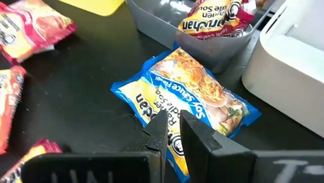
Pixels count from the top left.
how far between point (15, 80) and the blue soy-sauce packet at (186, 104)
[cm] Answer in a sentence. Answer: The actual distance between point (15, 80) and the blue soy-sauce packet at (186, 104) is close to 24.3 cm.
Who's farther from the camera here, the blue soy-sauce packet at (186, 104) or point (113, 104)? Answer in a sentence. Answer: Of the blue soy-sauce packet at (186, 104) and point (113, 104), the more distant from the viewpoint is point (113, 104).
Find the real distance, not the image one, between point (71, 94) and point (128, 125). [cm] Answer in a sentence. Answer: A straight line from point (71, 94) to point (128, 125) would be 10.0 cm long.
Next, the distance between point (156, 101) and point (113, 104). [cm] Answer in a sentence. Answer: Measured in 3D, the distance from point (156, 101) to point (113, 104) is 7.3 cm.
